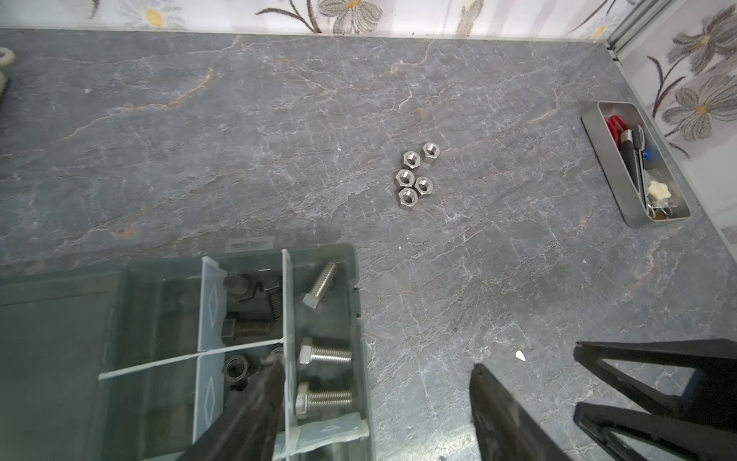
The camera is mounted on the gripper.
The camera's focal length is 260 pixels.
[request] To shove the dark grey plastic organiser tray at pixel (159, 385) toward the middle of the image, which side of it do you press on, left or right?
[reply] Left
[request] To slide the dark grey plastic organiser tray at pixel (159, 385) toward the centre of the photo, which side of it should I push, left or right?
[reply] Left
